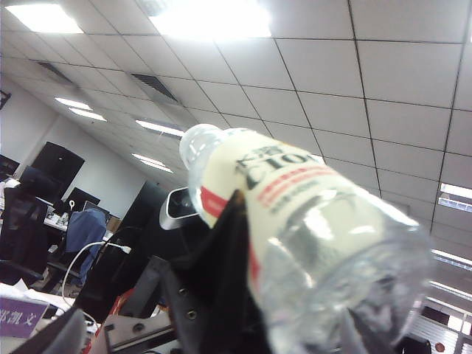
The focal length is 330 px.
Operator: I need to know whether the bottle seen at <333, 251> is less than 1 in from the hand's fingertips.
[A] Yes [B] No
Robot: B
